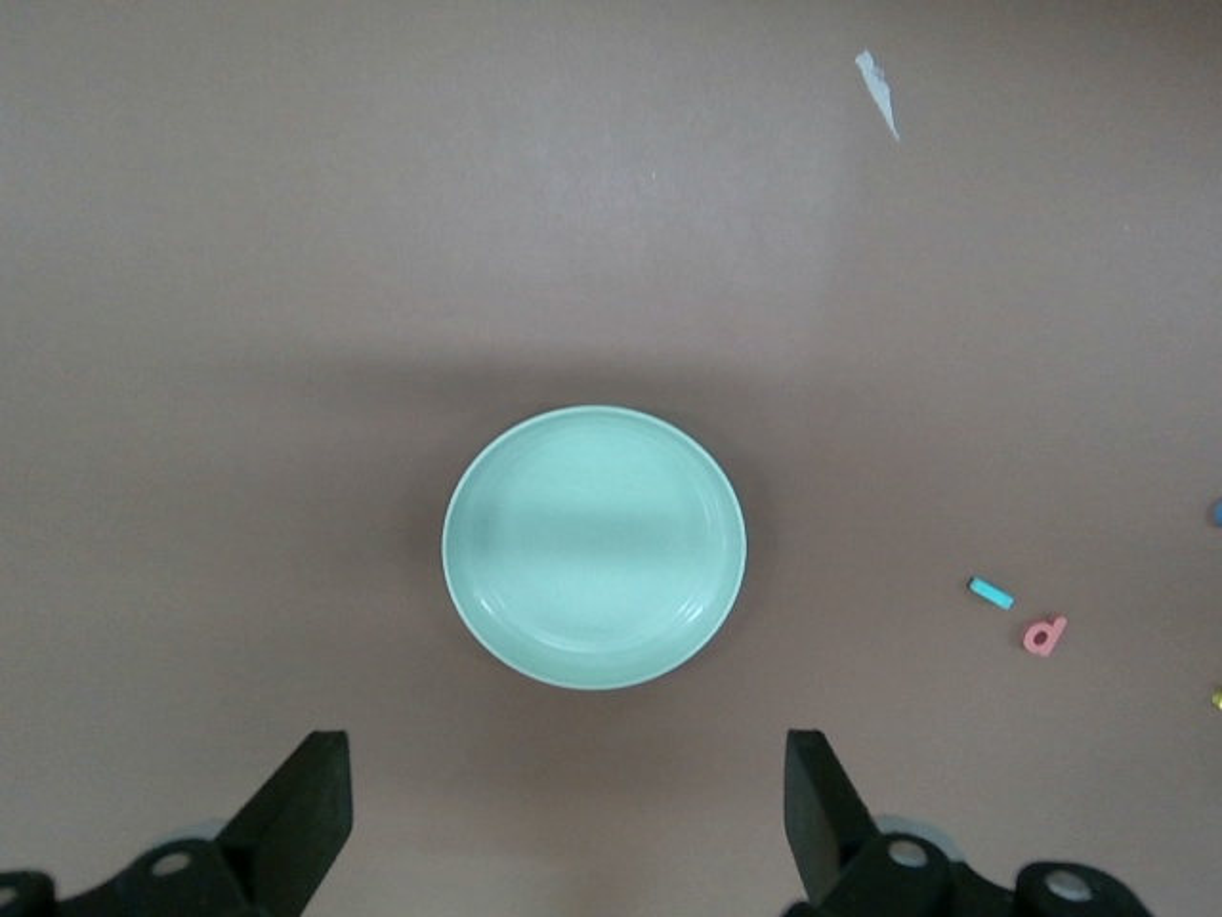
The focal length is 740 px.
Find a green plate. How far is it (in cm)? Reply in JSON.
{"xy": [596, 535], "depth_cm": 50.7}
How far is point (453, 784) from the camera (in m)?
0.56
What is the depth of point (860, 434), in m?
0.50
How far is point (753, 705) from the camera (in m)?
0.55
